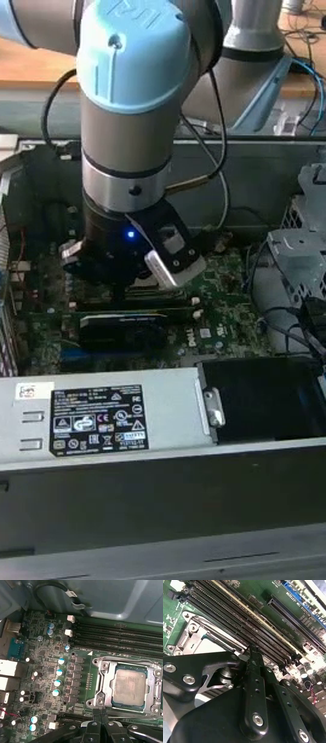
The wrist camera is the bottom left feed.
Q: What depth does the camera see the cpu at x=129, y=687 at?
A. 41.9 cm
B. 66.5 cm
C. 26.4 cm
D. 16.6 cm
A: D. 16.6 cm
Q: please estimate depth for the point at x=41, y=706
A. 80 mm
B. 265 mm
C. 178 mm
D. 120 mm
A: C. 178 mm
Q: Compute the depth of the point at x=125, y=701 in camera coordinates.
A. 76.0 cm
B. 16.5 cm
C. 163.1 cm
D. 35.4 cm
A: B. 16.5 cm
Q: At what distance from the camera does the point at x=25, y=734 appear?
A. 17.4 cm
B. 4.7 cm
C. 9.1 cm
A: A. 17.4 cm
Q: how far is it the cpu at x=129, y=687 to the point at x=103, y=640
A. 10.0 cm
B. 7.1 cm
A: B. 7.1 cm
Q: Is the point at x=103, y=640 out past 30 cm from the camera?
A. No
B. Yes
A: A. No
